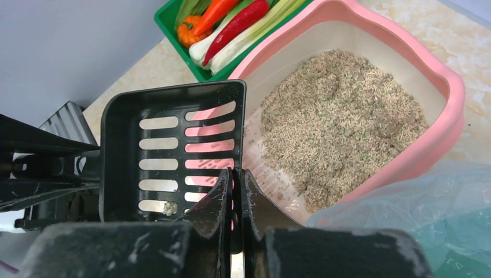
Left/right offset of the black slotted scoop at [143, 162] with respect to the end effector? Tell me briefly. 7.4 cm left, more or less.
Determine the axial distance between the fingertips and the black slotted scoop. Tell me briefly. Around 3.0 cm to go.
